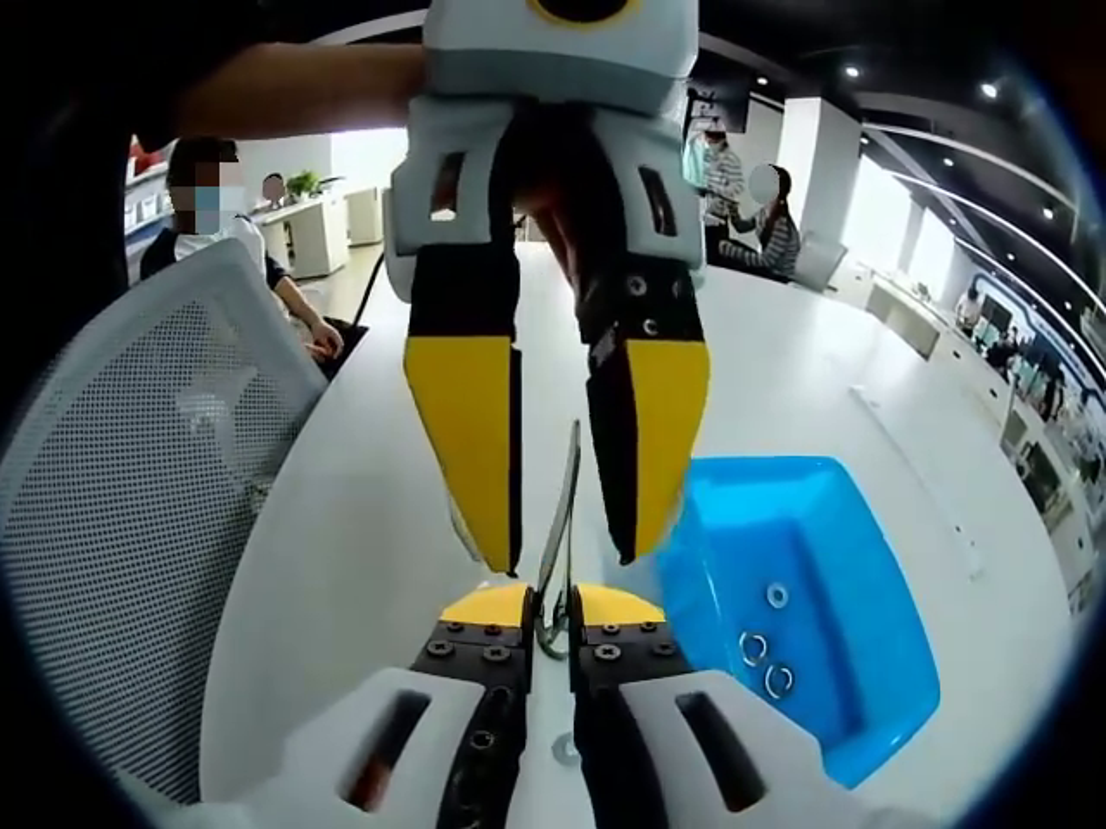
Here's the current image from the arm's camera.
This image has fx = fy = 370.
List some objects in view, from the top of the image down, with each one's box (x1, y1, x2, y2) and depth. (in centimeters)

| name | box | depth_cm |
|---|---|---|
| green potted plant | [285, 171, 320, 202] | 226.8 |
| gray mesh chair | [793, 231, 847, 294] | 161.7 |
| metal ring | [766, 582, 790, 610] | 15.5 |

